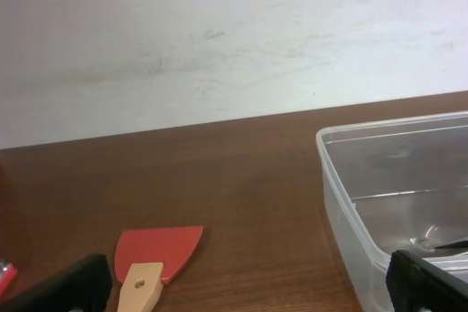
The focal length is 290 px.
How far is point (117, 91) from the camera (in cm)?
58.1
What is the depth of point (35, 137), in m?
0.622
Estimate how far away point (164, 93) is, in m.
0.586
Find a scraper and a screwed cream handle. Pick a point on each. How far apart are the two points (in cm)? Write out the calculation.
Scraper: at (154, 250), depth ≈ 31.3 cm
Screwed cream handle: at (140, 290), depth ≈ 27.0 cm
Gap across the image ≈ 2.5 cm
Depth gap = 31.3 - 27.0 = 4.3 cm
Distance = sqrt(gap across the image^2 + depth gap^2) = sqrt(2.5^2 + 4.3^2) = 5.0 cm
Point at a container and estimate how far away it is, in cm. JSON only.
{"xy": [414, 168], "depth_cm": 34.6}
